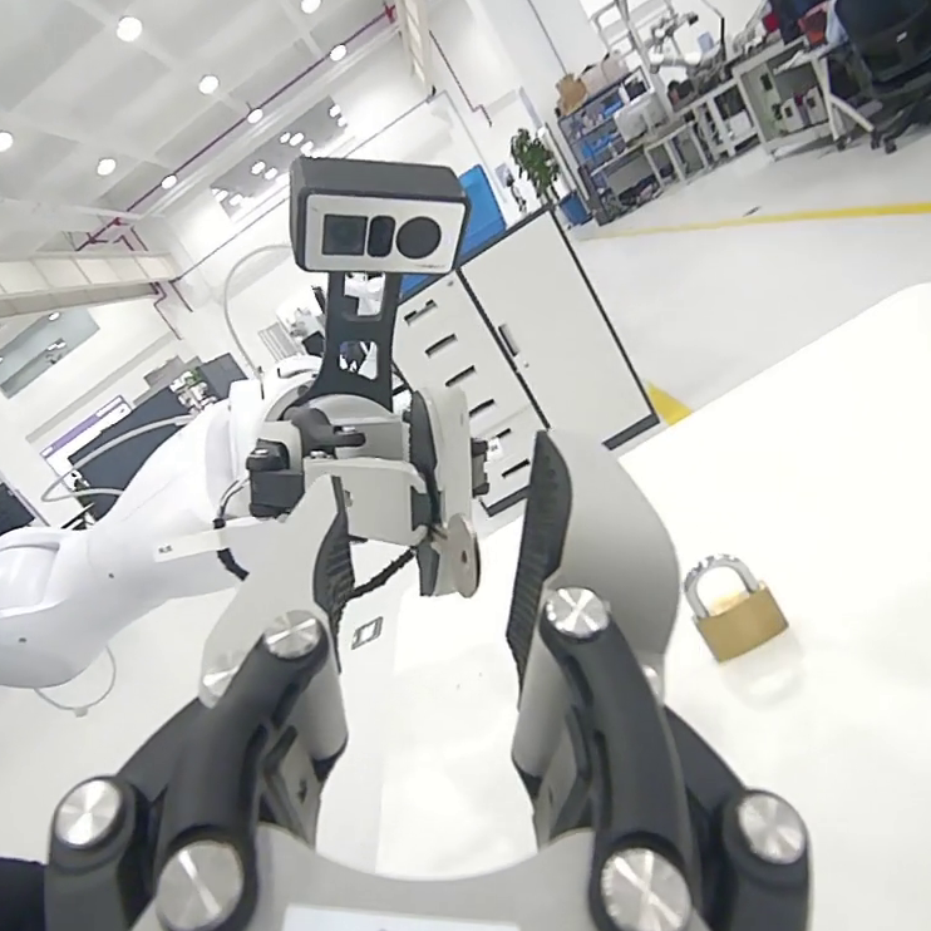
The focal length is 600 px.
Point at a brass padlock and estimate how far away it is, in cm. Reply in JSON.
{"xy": [738, 624], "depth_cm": 32.5}
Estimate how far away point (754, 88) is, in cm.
439.0
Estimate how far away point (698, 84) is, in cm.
505.7
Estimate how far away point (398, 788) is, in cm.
42.3
